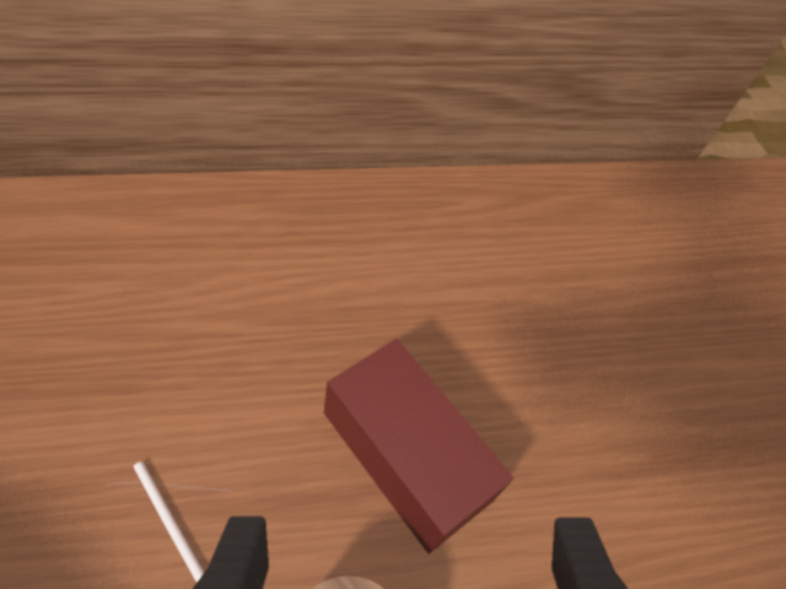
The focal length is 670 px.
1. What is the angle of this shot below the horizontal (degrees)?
56
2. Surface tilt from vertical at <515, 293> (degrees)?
90
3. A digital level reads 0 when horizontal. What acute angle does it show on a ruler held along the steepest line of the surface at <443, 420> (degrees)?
0
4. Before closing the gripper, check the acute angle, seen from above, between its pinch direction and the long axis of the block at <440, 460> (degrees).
52
